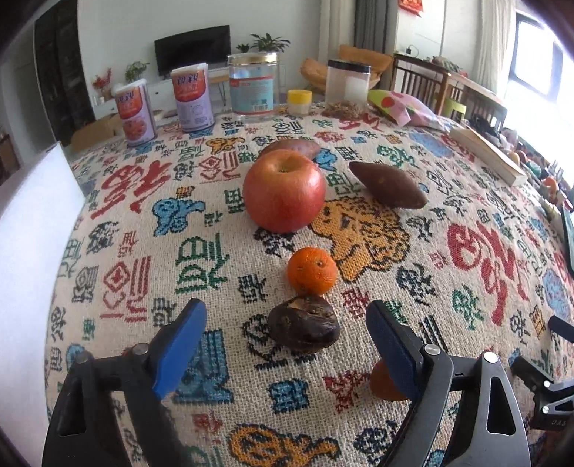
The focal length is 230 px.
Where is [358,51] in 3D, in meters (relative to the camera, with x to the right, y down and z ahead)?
(0.711, -1.828, 1.667)

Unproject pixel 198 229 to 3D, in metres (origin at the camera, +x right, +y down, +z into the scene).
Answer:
(-0.078, -0.004, 0.192)

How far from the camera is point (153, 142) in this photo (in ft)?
1.08

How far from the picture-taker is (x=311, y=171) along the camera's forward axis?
16.4 cm

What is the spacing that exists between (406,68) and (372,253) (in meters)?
2.37

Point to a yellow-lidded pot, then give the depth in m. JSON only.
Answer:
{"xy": [300, 100], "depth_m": 0.365}

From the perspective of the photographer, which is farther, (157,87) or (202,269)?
(157,87)

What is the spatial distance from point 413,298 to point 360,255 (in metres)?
0.05

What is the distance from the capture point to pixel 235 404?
10.1 cm

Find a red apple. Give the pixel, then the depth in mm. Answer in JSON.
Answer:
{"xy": [284, 191], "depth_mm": 156}

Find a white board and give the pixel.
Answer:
(25, 232)

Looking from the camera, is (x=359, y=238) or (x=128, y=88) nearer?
(x=359, y=238)

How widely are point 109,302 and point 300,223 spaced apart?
17.0 centimetres

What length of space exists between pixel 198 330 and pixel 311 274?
74mm

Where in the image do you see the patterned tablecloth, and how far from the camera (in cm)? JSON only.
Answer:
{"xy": [199, 232], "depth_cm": 19.0}

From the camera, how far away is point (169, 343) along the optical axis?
7.0 centimetres

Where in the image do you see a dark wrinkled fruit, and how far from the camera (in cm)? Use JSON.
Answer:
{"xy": [303, 324], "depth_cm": 10.9}

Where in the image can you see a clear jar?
(255,87)

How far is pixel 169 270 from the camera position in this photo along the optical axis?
0.533ft

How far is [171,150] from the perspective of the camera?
303mm

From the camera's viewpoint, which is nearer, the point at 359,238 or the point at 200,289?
the point at 200,289

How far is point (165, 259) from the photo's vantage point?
0.17 meters

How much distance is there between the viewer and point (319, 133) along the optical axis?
332 mm
